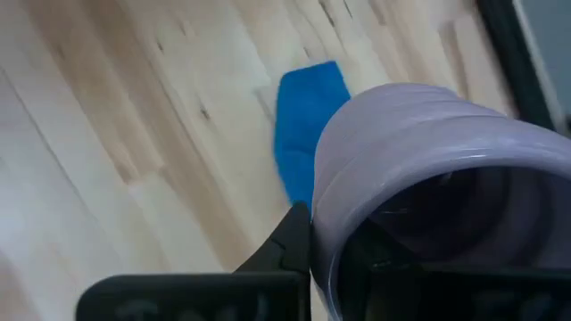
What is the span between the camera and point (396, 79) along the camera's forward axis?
0.298 meters

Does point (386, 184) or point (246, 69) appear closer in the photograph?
point (386, 184)

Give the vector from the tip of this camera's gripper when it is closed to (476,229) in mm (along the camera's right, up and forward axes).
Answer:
(69, -10, 11)

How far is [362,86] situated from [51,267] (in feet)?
1.177

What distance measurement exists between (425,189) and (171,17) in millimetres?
269

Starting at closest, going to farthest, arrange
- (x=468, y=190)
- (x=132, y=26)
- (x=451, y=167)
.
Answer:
(x=451, y=167) < (x=468, y=190) < (x=132, y=26)

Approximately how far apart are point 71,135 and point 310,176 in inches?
9.19

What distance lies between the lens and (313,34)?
287 millimetres

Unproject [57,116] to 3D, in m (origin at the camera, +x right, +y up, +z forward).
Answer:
(-0.218, 0.043, 0.272)

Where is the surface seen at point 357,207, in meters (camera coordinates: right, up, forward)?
(0.018, -0.012, 0.075)

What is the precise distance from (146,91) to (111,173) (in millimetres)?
87

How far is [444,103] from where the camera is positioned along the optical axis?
0.322ft

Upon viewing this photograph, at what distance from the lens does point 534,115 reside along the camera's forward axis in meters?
0.307

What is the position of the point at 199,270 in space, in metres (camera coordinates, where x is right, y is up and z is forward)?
(-0.090, -0.112, 0.297)

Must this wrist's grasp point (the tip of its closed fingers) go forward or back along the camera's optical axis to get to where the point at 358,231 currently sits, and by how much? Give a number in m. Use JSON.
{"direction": "back", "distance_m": 0.031}

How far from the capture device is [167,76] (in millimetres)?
278

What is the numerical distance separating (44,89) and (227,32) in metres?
0.180

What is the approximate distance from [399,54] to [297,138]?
0.137 metres

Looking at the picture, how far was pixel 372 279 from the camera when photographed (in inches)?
2.40

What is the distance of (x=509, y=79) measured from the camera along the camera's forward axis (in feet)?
1.003

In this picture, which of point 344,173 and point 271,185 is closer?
point 344,173

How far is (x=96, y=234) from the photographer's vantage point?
0.934ft

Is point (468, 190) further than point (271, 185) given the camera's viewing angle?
No

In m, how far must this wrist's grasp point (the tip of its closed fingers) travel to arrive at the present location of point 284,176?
0.183

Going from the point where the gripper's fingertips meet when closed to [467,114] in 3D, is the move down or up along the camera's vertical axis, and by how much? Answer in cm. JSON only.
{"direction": "up", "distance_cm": 3.3}

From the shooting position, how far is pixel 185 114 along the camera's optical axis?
28.3cm

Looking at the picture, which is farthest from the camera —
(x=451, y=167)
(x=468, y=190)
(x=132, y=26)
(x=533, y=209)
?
(x=132, y=26)
